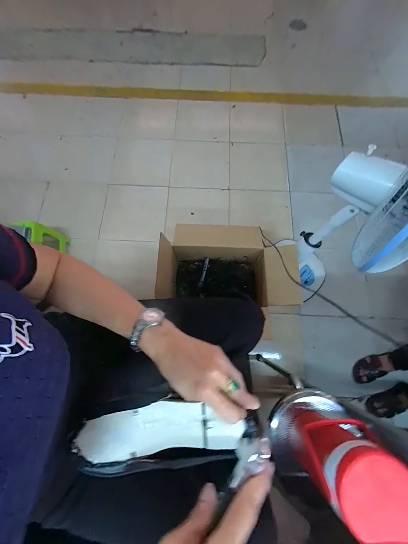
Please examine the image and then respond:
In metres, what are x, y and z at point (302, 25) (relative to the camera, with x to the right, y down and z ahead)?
(0.792, -1.971, 1.719)

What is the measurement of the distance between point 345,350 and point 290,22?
246.6cm

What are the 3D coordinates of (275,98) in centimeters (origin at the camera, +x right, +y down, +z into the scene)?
(58.0, -140.0, 173.5)

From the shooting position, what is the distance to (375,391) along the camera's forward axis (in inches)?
41.78

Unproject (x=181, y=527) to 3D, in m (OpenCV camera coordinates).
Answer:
(-0.019, 0.219, 0.184)

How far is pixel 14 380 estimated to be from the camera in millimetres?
174

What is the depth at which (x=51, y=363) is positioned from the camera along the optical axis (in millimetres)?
202

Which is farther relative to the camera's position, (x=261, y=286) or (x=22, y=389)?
(x=261, y=286)

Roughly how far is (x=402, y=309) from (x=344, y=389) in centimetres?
60.3

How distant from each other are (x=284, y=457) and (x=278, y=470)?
0.036 meters

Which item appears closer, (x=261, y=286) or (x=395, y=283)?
(x=261, y=286)

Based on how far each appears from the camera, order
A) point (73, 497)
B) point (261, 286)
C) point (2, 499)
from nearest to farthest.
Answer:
point (2, 499)
point (73, 497)
point (261, 286)

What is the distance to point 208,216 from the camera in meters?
1.589

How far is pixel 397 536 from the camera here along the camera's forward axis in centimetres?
35.6

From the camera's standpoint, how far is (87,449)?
26.7 cm

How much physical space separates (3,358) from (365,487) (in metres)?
0.576

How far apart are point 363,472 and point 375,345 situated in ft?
3.159

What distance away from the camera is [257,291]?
103.9 centimetres

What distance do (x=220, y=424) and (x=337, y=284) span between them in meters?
1.435

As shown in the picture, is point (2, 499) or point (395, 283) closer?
point (2, 499)

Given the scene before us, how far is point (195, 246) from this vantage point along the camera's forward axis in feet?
3.583

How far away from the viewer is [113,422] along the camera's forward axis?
0.270 m

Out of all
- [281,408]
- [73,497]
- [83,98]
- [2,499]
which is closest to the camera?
[2,499]
